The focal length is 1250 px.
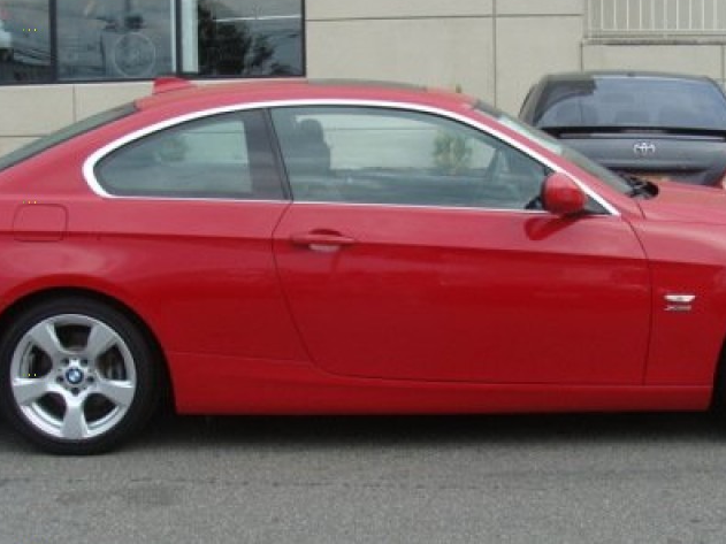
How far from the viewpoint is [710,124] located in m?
8.16

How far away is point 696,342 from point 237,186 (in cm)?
198

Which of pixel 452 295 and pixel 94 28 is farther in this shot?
pixel 94 28

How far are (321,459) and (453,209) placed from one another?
3.82ft

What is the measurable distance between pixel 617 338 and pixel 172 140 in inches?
79.0

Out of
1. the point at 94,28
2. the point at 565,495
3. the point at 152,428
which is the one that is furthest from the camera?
the point at 94,28

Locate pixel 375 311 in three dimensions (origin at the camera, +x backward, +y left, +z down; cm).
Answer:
(-503, -5, 16)

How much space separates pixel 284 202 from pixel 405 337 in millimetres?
736

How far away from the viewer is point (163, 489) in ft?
16.0

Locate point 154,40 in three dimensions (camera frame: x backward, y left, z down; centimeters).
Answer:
(-1462, 243, -270)

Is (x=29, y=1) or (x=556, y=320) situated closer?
(x=556, y=320)

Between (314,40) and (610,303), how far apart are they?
31.7 ft

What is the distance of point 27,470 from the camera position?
5.12 meters

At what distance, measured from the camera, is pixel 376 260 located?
16.4 feet

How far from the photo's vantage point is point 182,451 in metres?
5.32

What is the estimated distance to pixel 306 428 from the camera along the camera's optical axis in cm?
561

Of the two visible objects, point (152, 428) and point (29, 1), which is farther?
point (29, 1)

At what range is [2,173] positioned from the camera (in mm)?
5308

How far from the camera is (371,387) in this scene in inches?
201

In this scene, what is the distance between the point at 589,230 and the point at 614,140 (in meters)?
2.89

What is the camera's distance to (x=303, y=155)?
5209 millimetres

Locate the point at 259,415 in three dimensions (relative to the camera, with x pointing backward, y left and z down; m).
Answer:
(-5.57, 0.46, 0.64)

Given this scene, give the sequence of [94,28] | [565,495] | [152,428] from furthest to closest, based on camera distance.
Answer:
[94,28] → [152,428] → [565,495]
